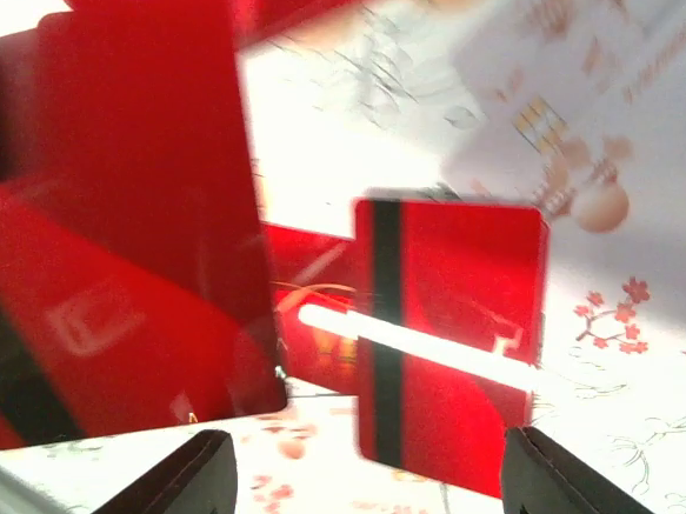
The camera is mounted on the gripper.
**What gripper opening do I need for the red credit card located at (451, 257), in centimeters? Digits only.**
5.5

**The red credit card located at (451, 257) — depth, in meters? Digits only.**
0.141

